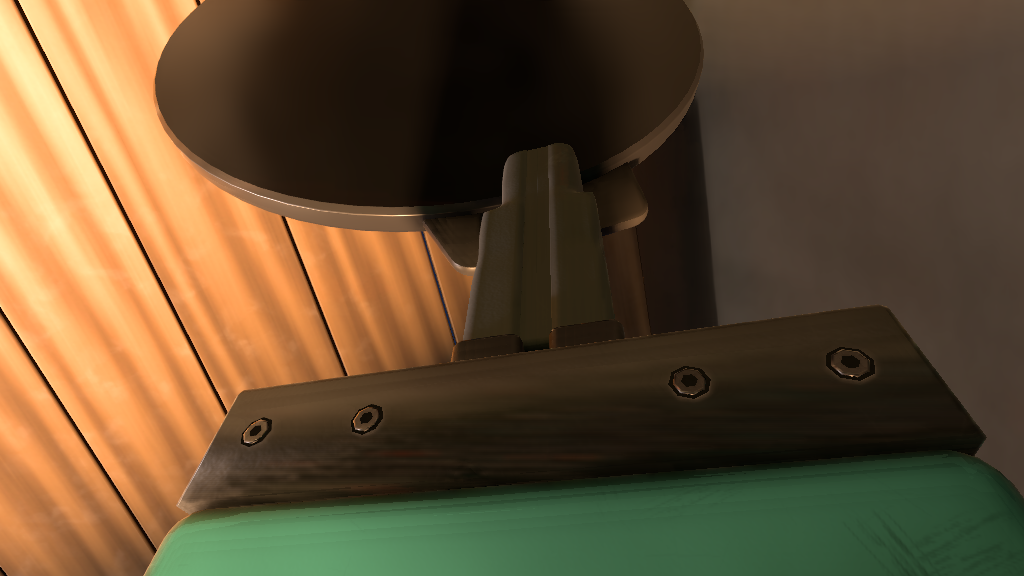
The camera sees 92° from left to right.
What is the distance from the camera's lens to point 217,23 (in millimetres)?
237

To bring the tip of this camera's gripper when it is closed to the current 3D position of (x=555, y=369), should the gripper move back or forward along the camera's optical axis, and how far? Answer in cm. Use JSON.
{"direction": "back", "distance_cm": 8.3}

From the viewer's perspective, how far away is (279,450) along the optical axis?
0.068 m

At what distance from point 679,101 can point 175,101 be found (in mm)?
202

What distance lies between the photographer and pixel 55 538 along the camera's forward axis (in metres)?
0.601

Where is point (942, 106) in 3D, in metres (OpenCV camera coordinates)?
(0.365, -0.154, 0.417)

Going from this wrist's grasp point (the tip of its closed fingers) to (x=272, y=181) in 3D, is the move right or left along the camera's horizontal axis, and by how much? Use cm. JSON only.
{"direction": "left", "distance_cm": 9.3}

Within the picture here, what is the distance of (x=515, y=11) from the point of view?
23.9 centimetres

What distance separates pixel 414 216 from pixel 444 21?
0.126 m

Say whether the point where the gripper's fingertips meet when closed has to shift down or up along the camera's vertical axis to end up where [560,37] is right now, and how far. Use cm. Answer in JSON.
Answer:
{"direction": "up", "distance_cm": 8.4}

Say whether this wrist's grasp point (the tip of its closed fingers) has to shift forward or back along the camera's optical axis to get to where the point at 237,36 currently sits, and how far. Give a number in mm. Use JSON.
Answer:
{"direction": "forward", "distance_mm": 79}

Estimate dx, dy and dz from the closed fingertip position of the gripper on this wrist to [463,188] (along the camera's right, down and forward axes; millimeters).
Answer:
(-27, -3, 16)

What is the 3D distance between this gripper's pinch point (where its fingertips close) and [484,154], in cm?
3.8

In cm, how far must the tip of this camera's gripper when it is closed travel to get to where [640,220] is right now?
3.6

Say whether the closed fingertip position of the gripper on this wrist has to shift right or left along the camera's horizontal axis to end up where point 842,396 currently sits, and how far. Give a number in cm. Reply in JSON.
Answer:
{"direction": "right", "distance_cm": 2.5}

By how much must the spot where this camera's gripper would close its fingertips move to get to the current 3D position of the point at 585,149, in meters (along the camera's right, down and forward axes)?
(0.016, -0.020, 0.027)

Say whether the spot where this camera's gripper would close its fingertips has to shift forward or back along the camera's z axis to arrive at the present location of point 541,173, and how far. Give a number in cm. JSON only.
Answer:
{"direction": "back", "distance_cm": 2.1}

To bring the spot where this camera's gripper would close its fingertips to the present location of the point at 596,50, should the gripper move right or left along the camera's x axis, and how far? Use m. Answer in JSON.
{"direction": "right", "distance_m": 0.026}

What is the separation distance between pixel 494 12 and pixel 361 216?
5.51 inches

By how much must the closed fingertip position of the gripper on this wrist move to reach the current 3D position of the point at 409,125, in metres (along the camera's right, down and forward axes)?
(-0.050, -0.031, 0.037)
